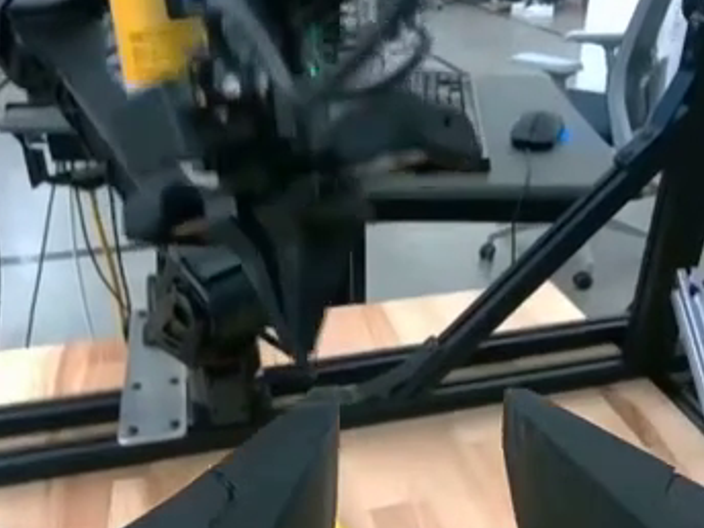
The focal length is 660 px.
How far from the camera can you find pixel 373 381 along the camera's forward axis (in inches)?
20.45

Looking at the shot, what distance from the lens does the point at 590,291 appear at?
2195mm

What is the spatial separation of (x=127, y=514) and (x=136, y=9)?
22.03 inches

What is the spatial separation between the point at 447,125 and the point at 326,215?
6.9cm

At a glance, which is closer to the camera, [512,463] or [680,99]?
[512,463]

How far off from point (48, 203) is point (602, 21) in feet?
9.748

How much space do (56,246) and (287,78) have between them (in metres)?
2.608

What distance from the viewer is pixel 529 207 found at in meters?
0.808

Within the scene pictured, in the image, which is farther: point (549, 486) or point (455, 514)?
point (455, 514)

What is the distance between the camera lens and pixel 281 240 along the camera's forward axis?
31.2 cm

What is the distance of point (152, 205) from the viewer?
35.0cm

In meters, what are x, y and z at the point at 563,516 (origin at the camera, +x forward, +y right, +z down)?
(0.079, 0.026, 0.031)

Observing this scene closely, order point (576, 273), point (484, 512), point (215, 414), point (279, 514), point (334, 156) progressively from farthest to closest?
point (576, 273), point (215, 414), point (484, 512), point (334, 156), point (279, 514)

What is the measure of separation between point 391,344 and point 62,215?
260.6 cm

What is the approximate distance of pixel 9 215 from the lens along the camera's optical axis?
2.901 m

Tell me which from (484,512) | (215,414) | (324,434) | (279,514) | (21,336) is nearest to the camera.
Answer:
(279,514)

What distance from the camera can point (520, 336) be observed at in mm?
596

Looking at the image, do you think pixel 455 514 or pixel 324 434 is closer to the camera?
pixel 324 434

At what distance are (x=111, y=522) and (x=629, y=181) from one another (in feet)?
1.422

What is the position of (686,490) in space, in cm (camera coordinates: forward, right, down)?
(6.8, 3.5, 2.4)

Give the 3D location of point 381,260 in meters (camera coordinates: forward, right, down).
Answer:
(2.457, 0.112, -0.008)

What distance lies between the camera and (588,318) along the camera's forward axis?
61.3 centimetres

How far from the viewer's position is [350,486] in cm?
46.7
